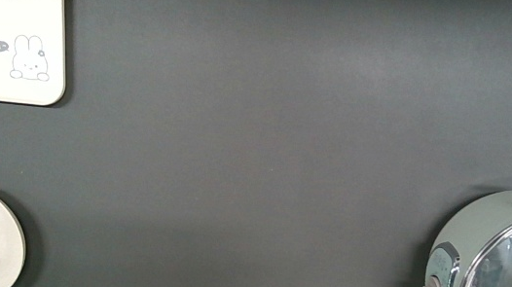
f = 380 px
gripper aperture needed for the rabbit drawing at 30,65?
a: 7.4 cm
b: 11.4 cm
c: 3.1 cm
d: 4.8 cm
d
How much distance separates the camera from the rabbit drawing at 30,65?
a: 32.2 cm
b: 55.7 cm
b
